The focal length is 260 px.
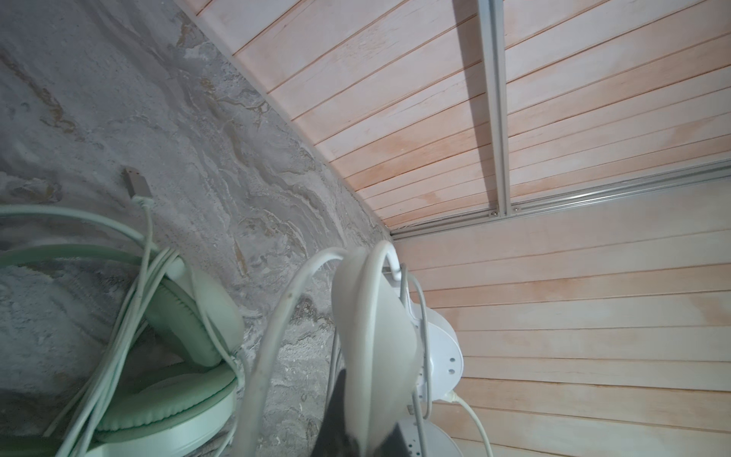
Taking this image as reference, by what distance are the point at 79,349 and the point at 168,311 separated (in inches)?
3.48

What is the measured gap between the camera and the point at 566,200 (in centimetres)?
73.8

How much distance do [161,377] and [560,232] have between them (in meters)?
0.926

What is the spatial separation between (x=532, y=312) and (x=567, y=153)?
39.8 centimetres

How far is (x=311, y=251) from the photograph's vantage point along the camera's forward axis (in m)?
0.511

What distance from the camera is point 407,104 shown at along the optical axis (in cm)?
52.9

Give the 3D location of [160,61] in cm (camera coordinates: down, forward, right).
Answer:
(-20.1, 31.6, -24.3)

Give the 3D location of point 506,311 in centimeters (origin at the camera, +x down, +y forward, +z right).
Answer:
(20.5, 74.0, 43.1)

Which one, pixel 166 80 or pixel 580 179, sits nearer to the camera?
pixel 166 80

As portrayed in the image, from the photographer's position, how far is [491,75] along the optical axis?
1.384 feet

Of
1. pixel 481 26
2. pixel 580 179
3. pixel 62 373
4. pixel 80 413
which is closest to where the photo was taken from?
pixel 80 413

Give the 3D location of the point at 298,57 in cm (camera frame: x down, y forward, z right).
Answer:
(-29.2, 44.8, -10.4)

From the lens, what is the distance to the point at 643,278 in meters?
0.627

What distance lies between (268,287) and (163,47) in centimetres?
32.6

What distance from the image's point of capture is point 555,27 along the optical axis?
40.8 cm

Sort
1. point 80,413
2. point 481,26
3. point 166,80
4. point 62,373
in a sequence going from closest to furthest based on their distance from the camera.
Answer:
point 80,413
point 62,373
point 166,80
point 481,26

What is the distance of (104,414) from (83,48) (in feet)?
1.031

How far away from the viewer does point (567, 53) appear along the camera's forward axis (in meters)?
0.440

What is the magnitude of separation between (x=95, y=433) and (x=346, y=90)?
53.5 cm

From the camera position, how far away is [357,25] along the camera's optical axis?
408mm

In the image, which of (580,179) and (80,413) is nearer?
(80,413)

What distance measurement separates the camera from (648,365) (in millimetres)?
576

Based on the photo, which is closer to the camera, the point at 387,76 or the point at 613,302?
the point at 387,76
